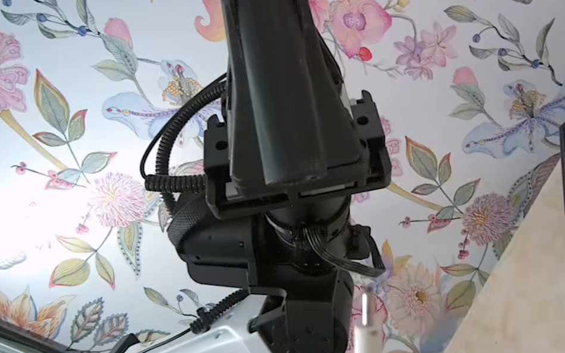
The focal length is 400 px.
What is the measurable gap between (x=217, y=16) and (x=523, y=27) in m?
0.475

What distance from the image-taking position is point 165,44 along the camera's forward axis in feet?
2.244

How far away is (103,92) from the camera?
716 millimetres

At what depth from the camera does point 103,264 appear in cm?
77.5

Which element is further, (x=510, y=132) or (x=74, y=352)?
(x=74, y=352)

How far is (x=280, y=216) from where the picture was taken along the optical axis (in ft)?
0.779

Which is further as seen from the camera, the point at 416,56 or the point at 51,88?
the point at 51,88

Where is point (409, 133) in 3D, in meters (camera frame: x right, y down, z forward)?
(0.215, -0.067, 0.638)

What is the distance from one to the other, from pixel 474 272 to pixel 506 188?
0.153 metres

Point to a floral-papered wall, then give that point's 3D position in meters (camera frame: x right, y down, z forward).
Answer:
(57, 49), at (-0.330, -0.177, 0.714)

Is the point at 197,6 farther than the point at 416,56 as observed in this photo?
Yes

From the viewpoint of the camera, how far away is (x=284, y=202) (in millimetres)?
214

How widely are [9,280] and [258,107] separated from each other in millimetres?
823

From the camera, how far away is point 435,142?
633 millimetres

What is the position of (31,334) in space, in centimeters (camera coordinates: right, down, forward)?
(-43.9, 27.2, 81.9)

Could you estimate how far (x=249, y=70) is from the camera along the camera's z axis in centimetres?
15.5

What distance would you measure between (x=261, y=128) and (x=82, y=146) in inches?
26.08

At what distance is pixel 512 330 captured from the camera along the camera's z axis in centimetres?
47.4
